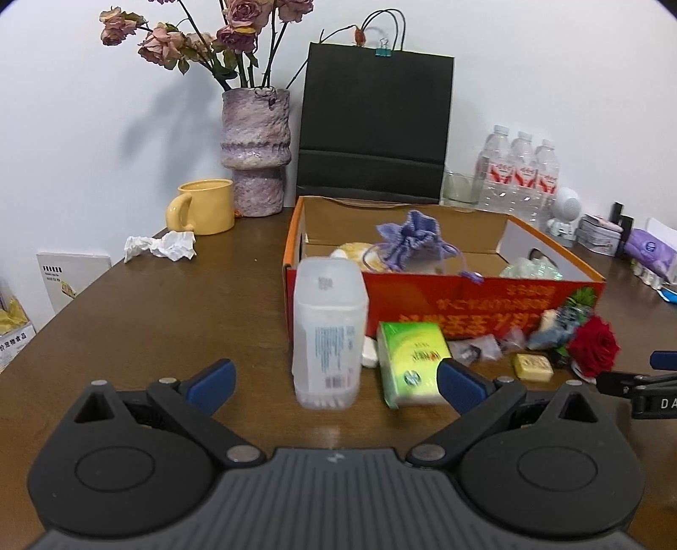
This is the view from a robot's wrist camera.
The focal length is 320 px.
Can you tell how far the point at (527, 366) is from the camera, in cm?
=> ~22.2 centimeters
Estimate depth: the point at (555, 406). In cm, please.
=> ~6.9 centimeters
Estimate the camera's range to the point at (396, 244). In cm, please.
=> ~27.1 centimeters
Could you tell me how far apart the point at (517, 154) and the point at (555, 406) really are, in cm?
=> ~65.1 centimeters
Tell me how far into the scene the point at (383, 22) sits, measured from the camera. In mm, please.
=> ~466 millimeters
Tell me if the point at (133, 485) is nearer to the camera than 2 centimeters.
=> Nope
